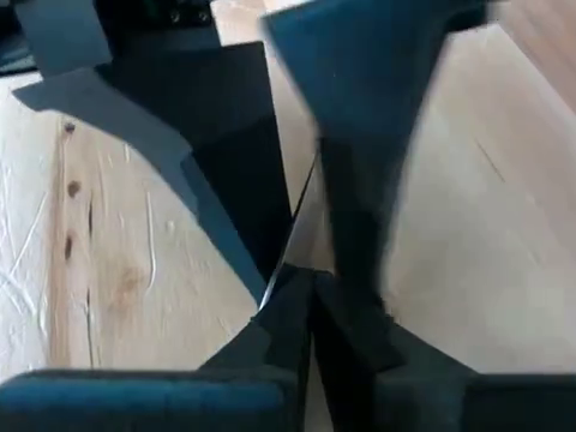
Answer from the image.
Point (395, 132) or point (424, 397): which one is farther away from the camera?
point (395, 132)
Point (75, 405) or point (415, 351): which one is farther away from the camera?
point (415, 351)
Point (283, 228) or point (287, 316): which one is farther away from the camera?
point (283, 228)
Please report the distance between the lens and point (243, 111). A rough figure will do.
9 cm
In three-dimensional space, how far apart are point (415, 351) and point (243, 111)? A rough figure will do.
6 cm
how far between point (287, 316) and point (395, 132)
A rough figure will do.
4 cm
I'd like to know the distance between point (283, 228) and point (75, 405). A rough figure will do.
6 cm
